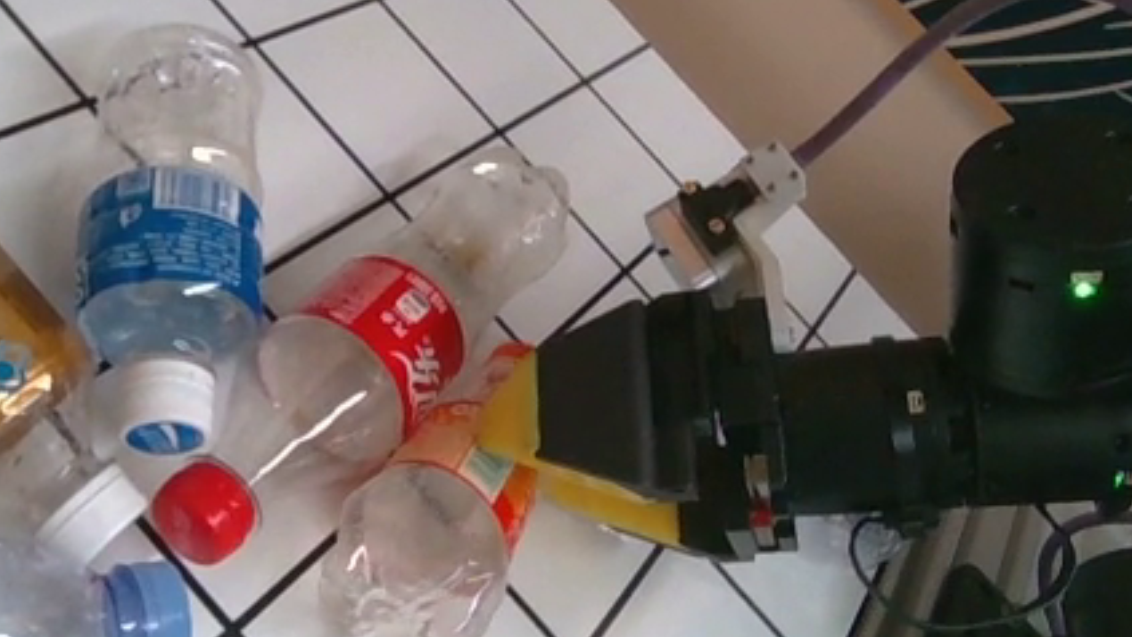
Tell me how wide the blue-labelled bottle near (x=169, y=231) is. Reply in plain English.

Edge to edge, the blue-labelled bottle near (x=169, y=231) spans 6.0 centimeters.

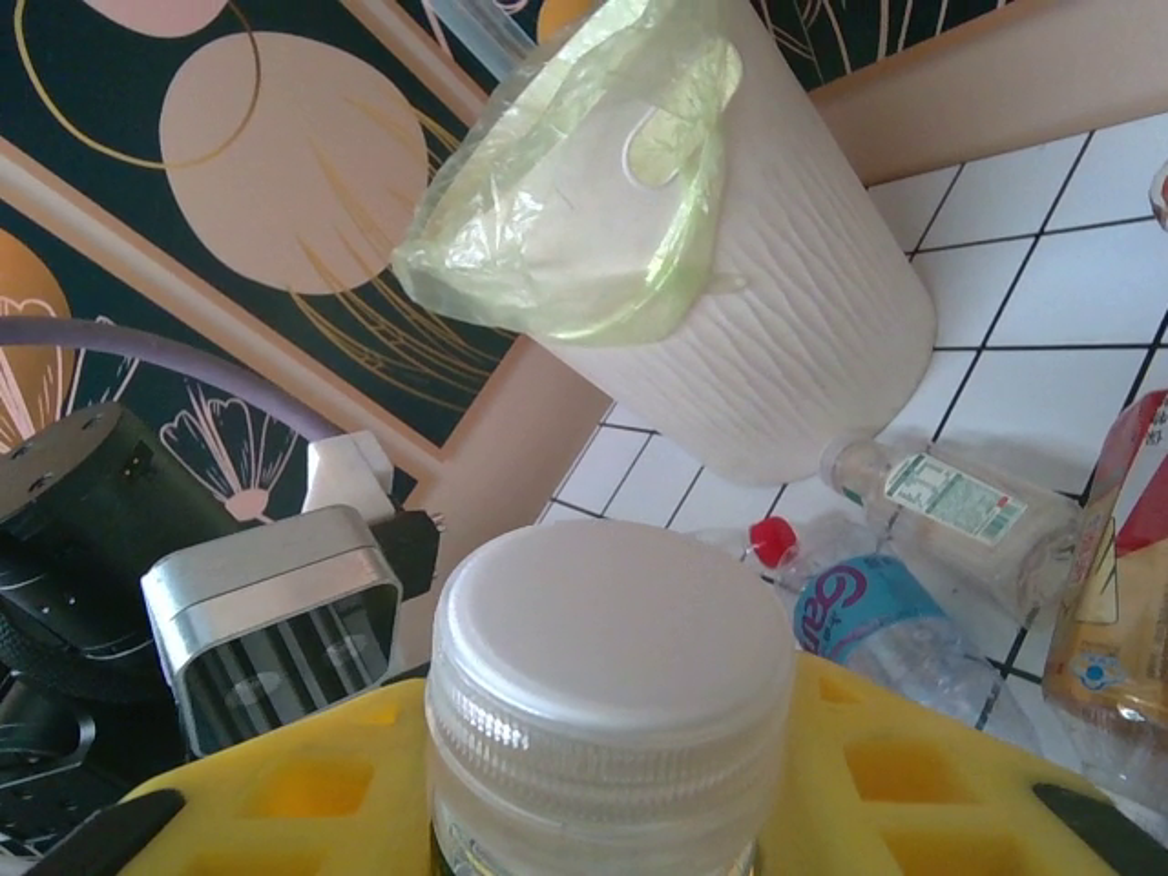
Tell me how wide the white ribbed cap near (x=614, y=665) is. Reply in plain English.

Edge to edge, the white ribbed cap near (x=614, y=665) spans 3.6 centimeters.

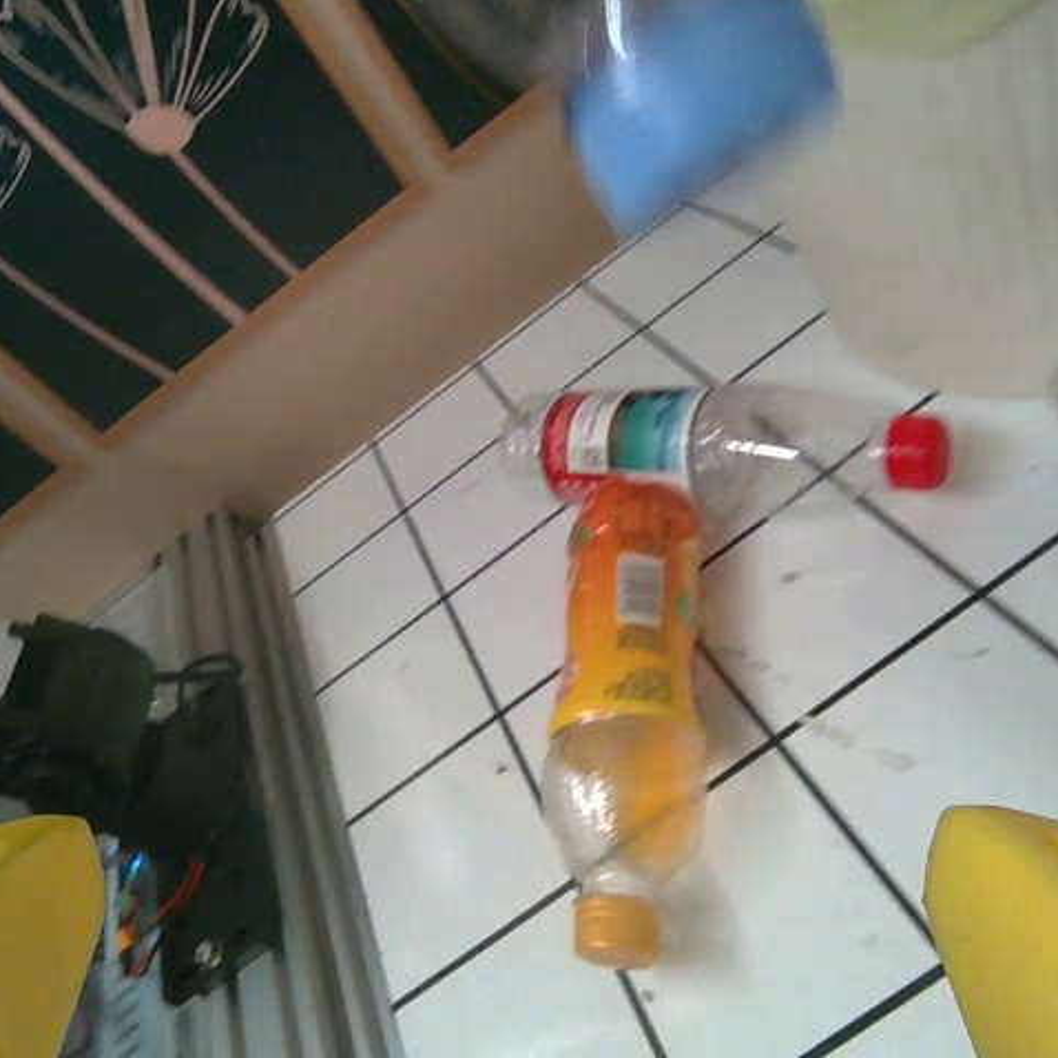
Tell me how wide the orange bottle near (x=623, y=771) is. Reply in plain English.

Edge to edge, the orange bottle near (x=623, y=771) spans 5.6 centimeters.

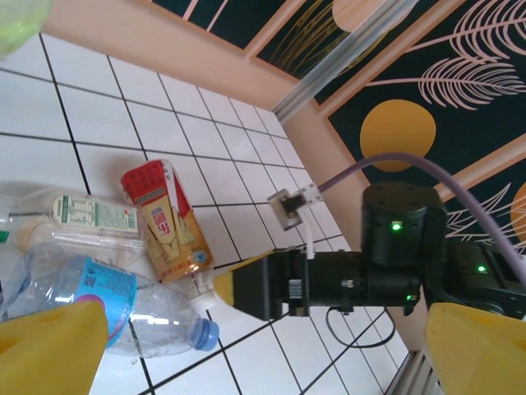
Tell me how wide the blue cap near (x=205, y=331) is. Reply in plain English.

Edge to edge, the blue cap near (x=205, y=331) spans 2.9 centimeters.

